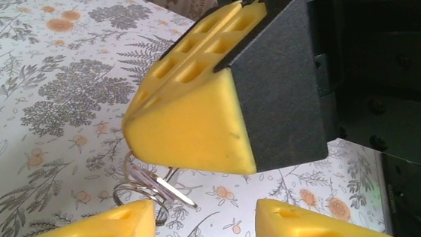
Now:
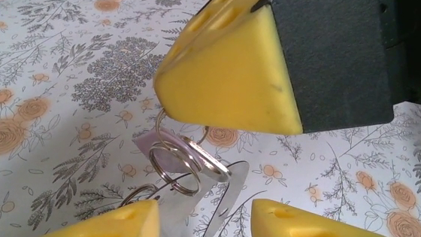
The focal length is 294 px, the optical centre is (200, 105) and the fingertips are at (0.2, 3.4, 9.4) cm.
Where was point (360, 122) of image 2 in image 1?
[302, 160]
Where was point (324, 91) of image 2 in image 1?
[273, 136]
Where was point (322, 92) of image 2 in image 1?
[272, 137]
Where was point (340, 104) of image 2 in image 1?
[286, 146]
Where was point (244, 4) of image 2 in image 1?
[206, 60]
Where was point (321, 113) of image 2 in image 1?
[271, 154]
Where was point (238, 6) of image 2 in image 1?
[200, 60]
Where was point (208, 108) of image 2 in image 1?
[174, 152]
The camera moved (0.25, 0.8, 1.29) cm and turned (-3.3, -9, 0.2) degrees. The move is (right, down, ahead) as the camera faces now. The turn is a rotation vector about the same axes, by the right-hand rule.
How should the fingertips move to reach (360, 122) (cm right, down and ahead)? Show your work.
In image 1: (302, 160)
Lens distortion: small
Corrected for the turn = (302, 160) rotated by (3.3, 9, -0.2) degrees = (356, 145)
Parallax in y = 145 - 122 = 23 px
Pixels from centre = 145 - 105 = 40 px
Depth = (focal length × move down - pixels from centre × move ahead) / parallax = (294 × 0.8 - 40 × 1.29) / 23 = (235.2 - 51.6) / 23 = 183.6 / 23 = 8.0 cm
Right of the camera = (x - centre x) × depth / focal length = (360 - 200) × 8.0 / 294 = 4.4 cm
Down from the camera = (y - centre y) × depth / focal length = (122 - 105) × 8.0 / 294 = 0.5 cm
Offset = (right, down, depth) - fingertips = (4.4, 0.5, 8.0) - (0.2, 3.4, 9.4) = (4.2, -2.9, -1.4) cm
Between the fingers? no
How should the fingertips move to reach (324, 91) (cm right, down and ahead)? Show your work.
In image 1: (273, 136)
Lens distortion: small
Corrected for the turn = (273, 136) rotated by (3.3, 9, -0.2) degrees = (324, 120)
Parallax in y = 120 - 91 = 29 px
Pixels from centre = 120 - 105 = 15 px
Depth = (focal length × move down - pixels from centre × move ahead) / parallax = (294 × 0.8 - 15 × 1.29) / 29 = (235.2 - 19.35) / 29 = 215.85 / 29 = 7.4 cm
Right of the camera = (x - centre x) × depth / focal length = (324 - 200) × 7.4 / 294 = 3.1 cm
Down from the camera = (y - centre y) × depth / focal length = (91 - 105) × 7.4 / 294 = -0.4 cm
Offset = (right, down, depth) - fingertips = (3.1, -0.4, 7.4) - (0.2, 3.4, 9.4) = (2.9, -3.8, -2.0) cm
Between the fingers? no
